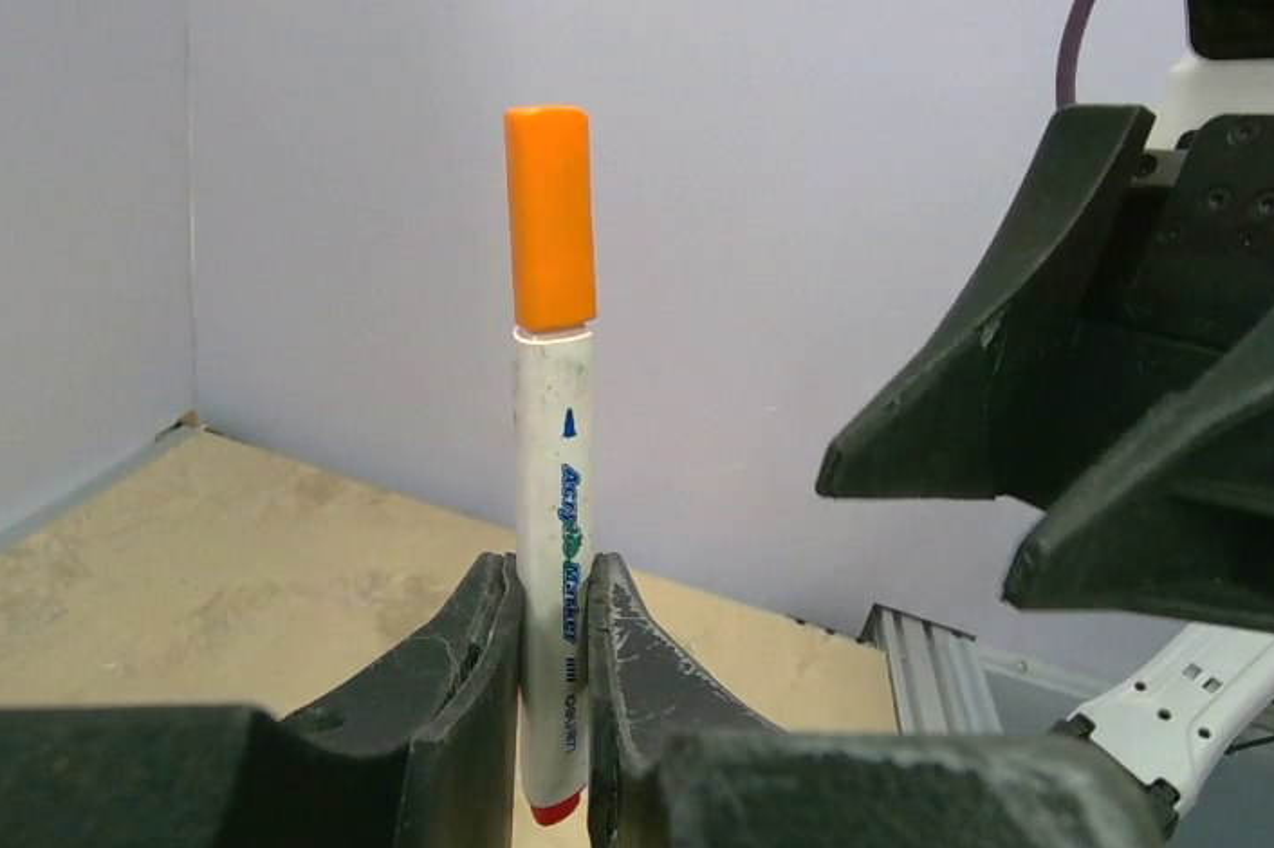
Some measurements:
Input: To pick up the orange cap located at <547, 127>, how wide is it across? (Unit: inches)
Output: 0.4
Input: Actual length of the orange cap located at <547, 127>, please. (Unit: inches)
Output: 1.2
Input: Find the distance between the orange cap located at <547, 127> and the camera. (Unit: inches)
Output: 4.2
